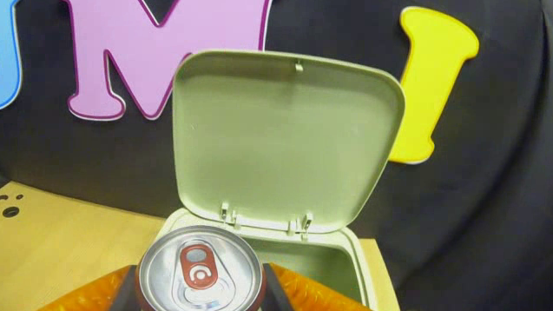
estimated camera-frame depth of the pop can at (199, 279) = 0.099 m
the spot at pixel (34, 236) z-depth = 0.434 m
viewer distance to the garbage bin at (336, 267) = 0.290 m
